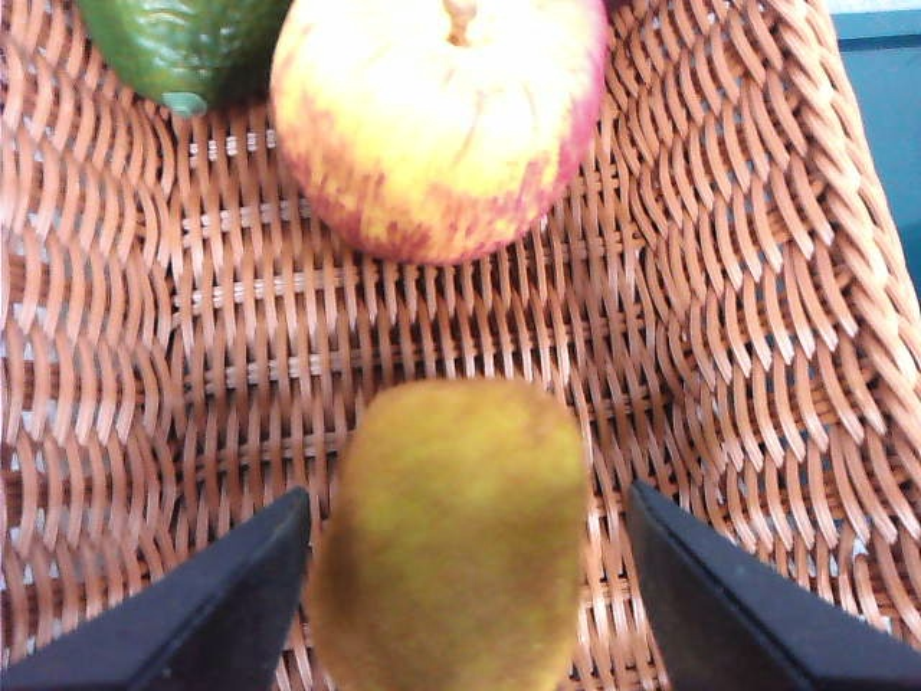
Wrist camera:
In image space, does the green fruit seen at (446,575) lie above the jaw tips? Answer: No
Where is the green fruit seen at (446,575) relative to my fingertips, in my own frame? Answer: Left by 0.5 centimeters, down by 0.8 centimeters and back by 1.0 centimeters
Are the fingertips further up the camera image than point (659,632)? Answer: Yes
